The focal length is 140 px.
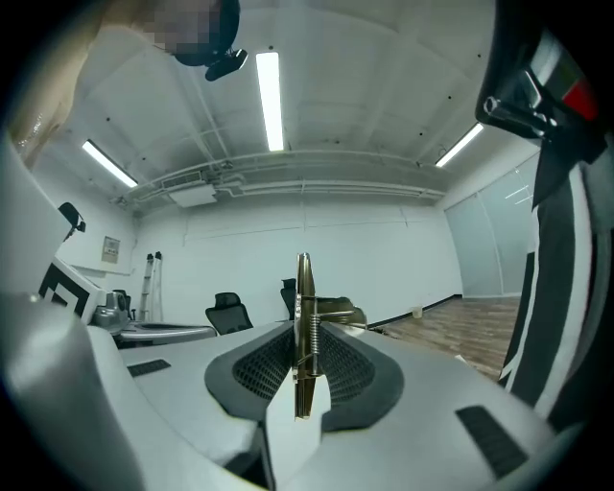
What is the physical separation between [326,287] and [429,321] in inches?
81.68

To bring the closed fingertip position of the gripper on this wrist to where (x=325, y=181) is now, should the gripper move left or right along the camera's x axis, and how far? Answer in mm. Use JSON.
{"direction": "right", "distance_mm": 333}

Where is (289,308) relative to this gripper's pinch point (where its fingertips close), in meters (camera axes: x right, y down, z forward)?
(-0.267, 0.820, 1.968)

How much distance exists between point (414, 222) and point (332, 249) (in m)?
2.347

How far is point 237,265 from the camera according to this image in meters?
2.489

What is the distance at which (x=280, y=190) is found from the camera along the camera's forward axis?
2465 mm

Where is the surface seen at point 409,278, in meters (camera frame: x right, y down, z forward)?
(2.223, 0.625, 2.770)

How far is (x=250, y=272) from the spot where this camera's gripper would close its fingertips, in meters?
2.610

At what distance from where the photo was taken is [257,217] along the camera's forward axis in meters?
2.724

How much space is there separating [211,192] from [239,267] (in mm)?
1488

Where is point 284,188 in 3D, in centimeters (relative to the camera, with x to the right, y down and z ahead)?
(-41.4, -110.4, 246.1)

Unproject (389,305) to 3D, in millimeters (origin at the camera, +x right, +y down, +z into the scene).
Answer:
(1650, 1124, 2613)

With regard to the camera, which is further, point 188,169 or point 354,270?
point 354,270

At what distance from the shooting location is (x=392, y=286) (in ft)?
8.865

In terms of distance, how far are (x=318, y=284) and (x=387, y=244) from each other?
1710 mm

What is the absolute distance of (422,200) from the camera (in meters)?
3.326

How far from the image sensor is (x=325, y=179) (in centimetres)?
248.5

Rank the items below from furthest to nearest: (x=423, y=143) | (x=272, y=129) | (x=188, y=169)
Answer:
(x=423, y=143)
(x=188, y=169)
(x=272, y=129)

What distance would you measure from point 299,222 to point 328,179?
965mm

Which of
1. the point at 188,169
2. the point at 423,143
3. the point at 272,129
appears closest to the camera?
the point at 272,129

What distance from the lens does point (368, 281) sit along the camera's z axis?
8.787ft

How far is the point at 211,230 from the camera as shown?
257.1 cm

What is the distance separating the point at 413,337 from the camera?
67.78 inches

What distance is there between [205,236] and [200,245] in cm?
19.6

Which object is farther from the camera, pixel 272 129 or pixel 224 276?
pixel 224 276

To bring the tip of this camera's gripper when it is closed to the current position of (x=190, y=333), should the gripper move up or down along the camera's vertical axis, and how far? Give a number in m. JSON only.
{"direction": "down", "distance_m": 0.044}
